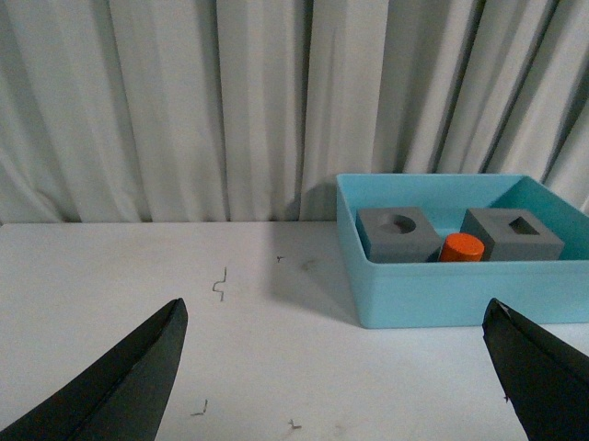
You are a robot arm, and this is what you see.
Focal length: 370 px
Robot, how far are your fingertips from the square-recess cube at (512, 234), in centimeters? 45.0 cm
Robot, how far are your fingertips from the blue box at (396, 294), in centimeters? 32.4 cm
